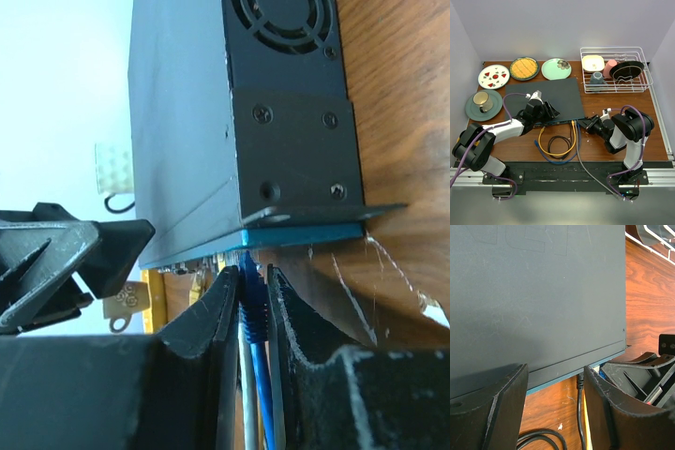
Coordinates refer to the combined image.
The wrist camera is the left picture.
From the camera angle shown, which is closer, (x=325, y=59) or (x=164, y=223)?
(x=325, y=59)

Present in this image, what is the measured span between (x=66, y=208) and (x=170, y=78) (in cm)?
60.1

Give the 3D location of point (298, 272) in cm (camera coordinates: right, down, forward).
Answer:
(3.3, 2.1, 16.4)

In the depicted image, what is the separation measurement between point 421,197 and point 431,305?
2.9cm

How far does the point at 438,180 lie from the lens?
89mm

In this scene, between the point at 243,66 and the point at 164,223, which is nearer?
the point at 243,66

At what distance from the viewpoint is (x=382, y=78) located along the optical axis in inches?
4.23

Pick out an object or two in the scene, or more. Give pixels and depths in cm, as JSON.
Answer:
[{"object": "plug", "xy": [250, 282], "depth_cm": 13.7}]

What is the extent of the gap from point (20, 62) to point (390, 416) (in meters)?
0.853

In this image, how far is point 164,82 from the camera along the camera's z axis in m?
0.228

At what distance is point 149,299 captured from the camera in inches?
24.03

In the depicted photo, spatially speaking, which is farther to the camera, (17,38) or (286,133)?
(17,38)

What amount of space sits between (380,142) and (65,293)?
25.3 centimetres

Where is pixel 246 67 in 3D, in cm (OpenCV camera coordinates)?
(0.6, -4.7, 11.2)

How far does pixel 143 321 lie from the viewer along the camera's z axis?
763 mm

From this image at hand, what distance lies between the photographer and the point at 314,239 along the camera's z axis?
0.114m

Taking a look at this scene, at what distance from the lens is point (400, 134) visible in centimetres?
10.1

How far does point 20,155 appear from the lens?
71.5 centimetres
